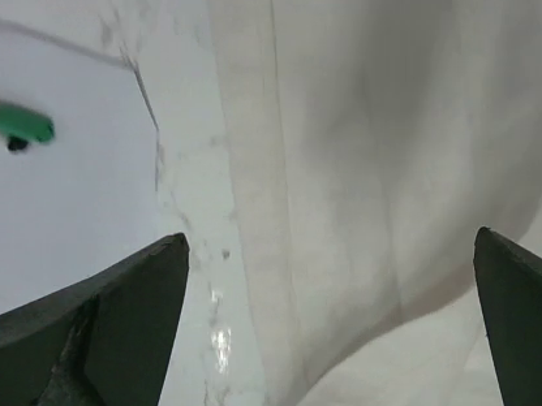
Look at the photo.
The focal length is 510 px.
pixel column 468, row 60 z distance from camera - 15.6 centimeters
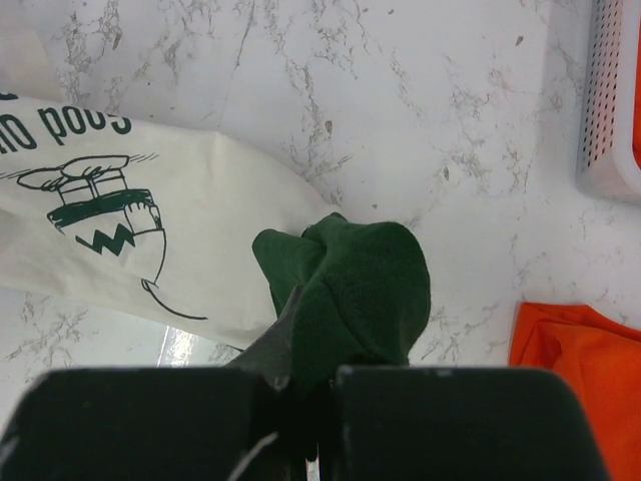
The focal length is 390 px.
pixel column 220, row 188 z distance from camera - 32.5 centimeters
